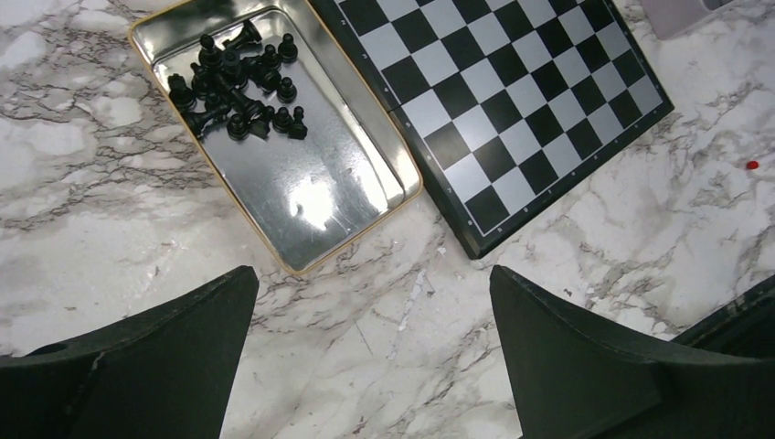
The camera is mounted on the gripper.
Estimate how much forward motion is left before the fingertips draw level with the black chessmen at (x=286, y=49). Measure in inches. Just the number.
8.7
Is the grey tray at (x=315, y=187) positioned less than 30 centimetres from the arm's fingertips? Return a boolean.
true
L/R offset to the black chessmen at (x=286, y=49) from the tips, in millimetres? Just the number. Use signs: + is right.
-73
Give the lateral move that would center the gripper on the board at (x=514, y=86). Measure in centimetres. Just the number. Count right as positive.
12.1
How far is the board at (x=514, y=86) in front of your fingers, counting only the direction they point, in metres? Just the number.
0.241
